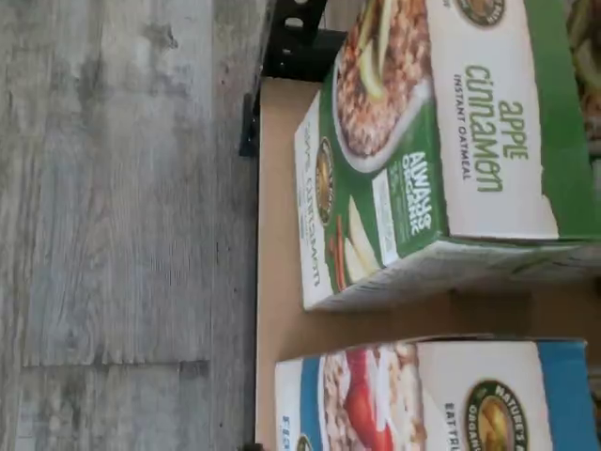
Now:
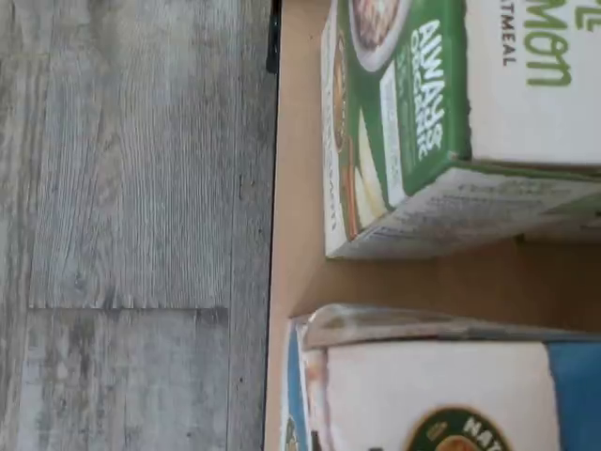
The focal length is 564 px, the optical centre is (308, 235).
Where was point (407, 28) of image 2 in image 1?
[398, 152]
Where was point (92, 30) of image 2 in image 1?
[83, 117]
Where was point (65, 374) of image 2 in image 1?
[57, 427]
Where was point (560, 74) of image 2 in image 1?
[496, 184]
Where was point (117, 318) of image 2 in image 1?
[107, 373]
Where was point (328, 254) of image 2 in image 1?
[306, 306]
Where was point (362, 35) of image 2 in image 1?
[350, 145]
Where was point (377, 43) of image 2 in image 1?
[368, 154]
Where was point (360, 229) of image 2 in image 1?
[349, 284]
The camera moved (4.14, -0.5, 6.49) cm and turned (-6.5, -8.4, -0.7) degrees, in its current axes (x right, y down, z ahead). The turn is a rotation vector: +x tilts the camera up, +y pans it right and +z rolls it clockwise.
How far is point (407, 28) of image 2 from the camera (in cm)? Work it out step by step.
Match in image 1: (398, 152)
Lens distortion: small
With the camera's turn undone = (398, 152) rotated by (6.5, 8.4, 0.7) degrees = (490, 83)
Shift in x = 490 - 407 = 83 px
Pixels from centre = 490 - 308 = 182 px
Depth = (focal length * move right - pixels from centre * move ahead) / shift = (564 * 4.14 - 182 * 6.49) / 83 = (2334.96 - 1181.18) / 83 = 1153.78 / 83 = 13.9 cm
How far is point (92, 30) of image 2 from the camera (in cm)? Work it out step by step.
Match in image 1: (83, 117)
Lens distortion: small
With the camera's turn undone = (83, 117) rotated by (6.5, 8.4, 0.7) degrees = (171, 53)
Shift in x = 171 - 92 = 79 px
Pixels from centre = 171 - 308 = -137 px
Depth = (focal length * move right - pixels from centre * move ahead) / shift = (564 * 4.14 - (-137) * 6.49) / 79 = (2334.96 - (-889.13)) / 79 = 3224.09 / 79 = 40.8 cm
